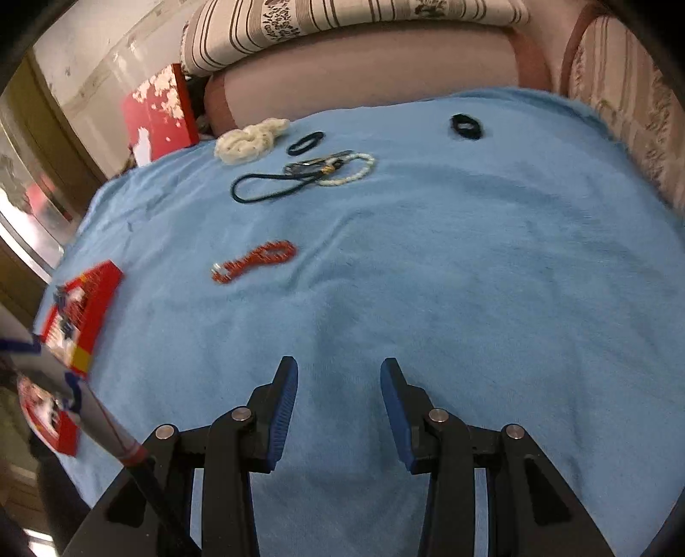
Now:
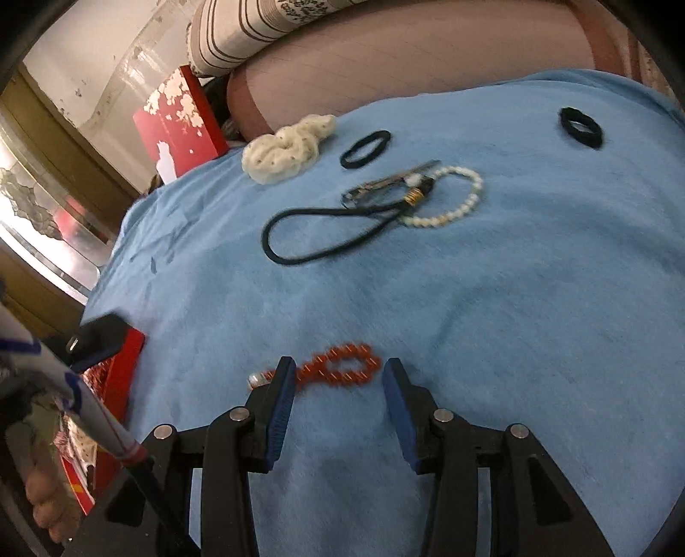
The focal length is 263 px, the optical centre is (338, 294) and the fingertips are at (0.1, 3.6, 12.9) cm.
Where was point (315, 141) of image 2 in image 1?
[272, 137]
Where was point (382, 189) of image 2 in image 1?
[309, 165]
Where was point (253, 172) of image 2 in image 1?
[223, 156]
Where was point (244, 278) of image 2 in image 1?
[212, 220]
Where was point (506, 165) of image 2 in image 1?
[396, 151]
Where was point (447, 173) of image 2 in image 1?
[354, 157]
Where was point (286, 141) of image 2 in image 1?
[250, 135]
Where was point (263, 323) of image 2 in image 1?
[223, 245]
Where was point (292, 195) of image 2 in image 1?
[251, 170]
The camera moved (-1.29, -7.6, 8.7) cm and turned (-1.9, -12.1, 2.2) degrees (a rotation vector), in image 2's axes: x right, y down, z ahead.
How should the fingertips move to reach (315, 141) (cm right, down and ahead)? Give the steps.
Same point in image 1: (272, 137)
Lens distortion: too large to triangulate
Estimated depth ≈ 25.0 cm
Right of the camera ≈ -2.5 cm
Down from the camera ≈ -16.7 cm
Offset = (right, down, depth) - fingertips = (-2.5, -16.7, 25.0) - (0.1, 3.6, 12.9) = (-2.6, -20.3, 12.1) cm
Is that point where the fingertips would close? no
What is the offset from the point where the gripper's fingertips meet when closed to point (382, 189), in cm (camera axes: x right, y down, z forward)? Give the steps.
Same point in image 1: (309, 165)
Lens distortion: too large to triangulate
Estimated depth ≈ 17.7 cm
Right of the camera ≈ 3.1 cm
Down from the camera ≈ -7.6 cm
Offset = (right, down, depth) - fingertips = (3.1, -7.6, 17.7) - (0.1, 3.6, 12.9) = (3.0, -11.2, 4.8) cm
Is that point where the fingertips would close? no
